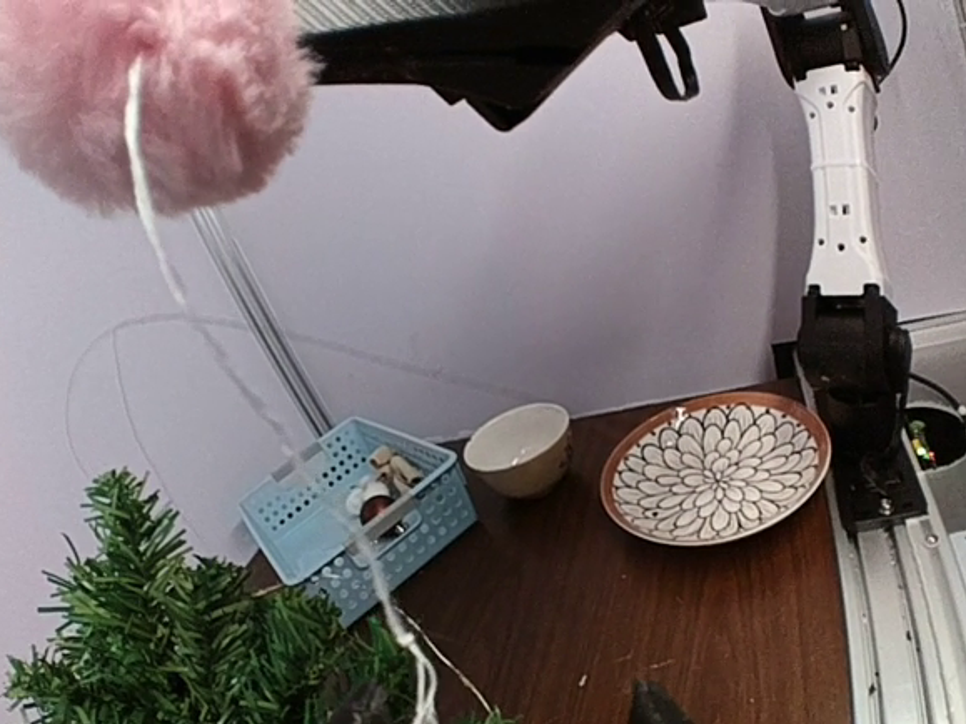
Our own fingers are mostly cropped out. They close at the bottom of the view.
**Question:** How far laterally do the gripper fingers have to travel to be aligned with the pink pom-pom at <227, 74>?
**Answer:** Left 0.036 m

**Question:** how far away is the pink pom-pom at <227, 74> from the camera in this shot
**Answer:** 0.055 m

